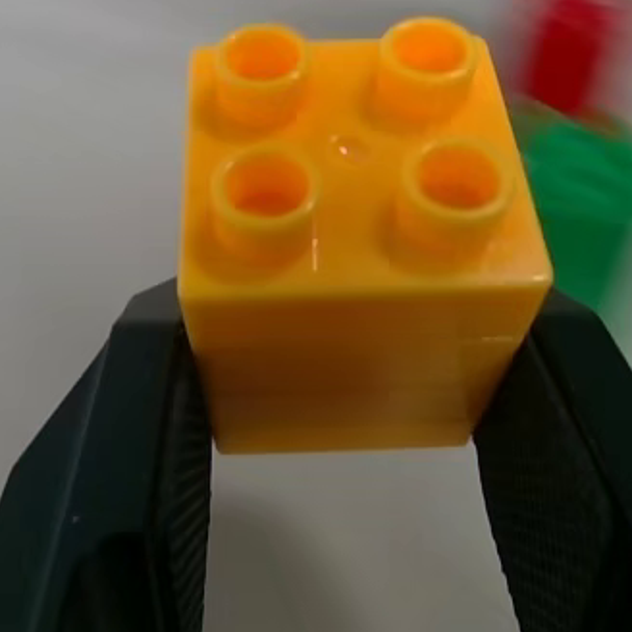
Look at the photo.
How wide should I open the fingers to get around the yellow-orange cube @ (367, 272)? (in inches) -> 1.3 in
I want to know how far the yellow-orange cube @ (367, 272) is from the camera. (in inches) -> 2.7 in
